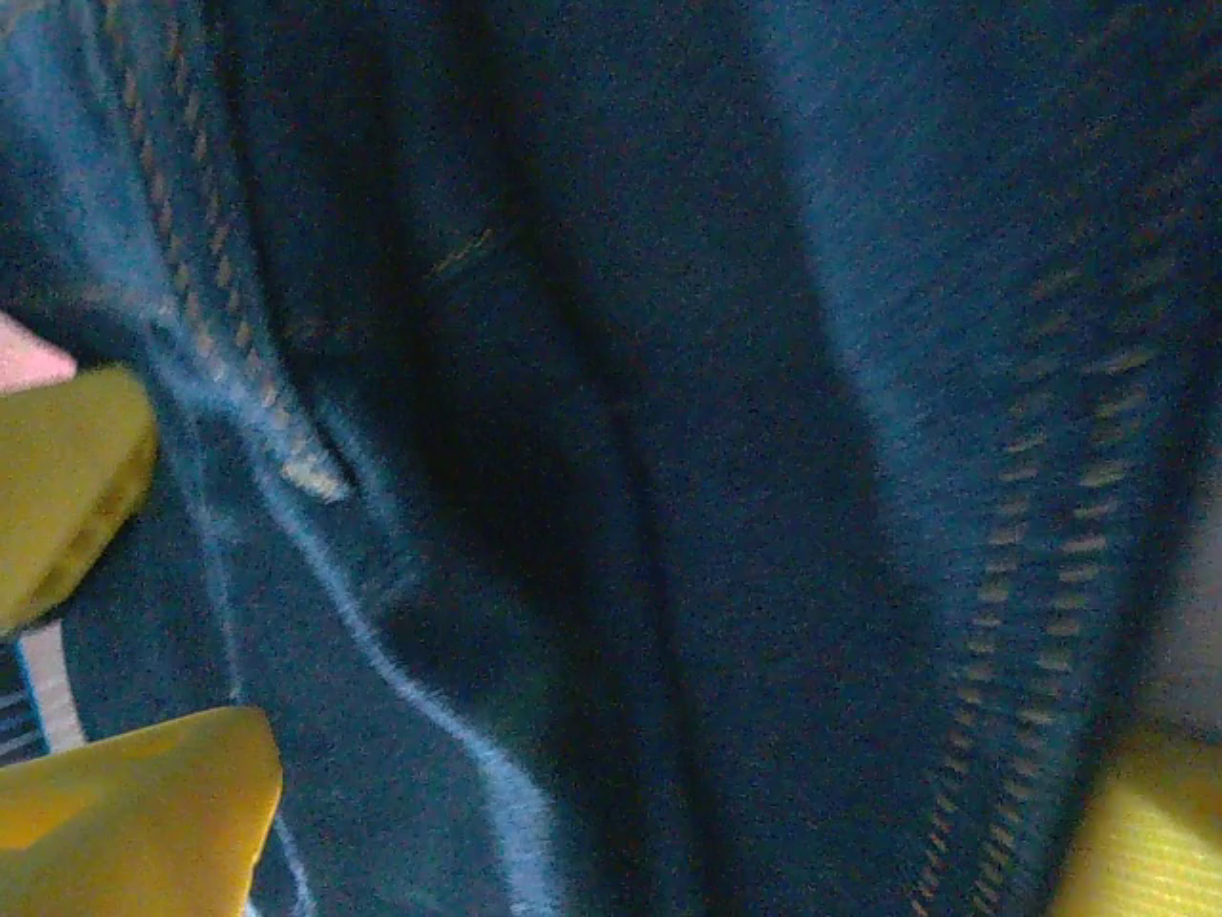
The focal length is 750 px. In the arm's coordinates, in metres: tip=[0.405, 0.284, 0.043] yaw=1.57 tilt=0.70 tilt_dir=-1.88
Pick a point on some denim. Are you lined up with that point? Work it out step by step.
Denim: at (688, 476)
Where the gripper would land if it went straight down: (706, 680)
Offset right in the image ≈ -0.004 m
Offset up in the image ≈ 0.030 m
Image right, in the arm's axes = (cos(yaw), sin(yaw)) = (cos(1.57), sin(1.57)) = (0.001, 1.000)
Image up, in the arm's axes = (-sin(yaw), cos(yaw)) = (-1.000, 0.001)
Move = offset right · image right + offset up · image up = -0.004 · (0.001, 1.000) + 0.030 · (-1.000, 0.001) = (-0.030, -0.004) m
Target = tip + move = (0.405, 0.284) + (-0.030, -0.004) = (0.375, 0.280) m
Distance to move = √((-0.030)² + (-0.004)²) = 0.030 m
Lined up (within 0.02 m)? 0.030 ≥ 0.02, so no
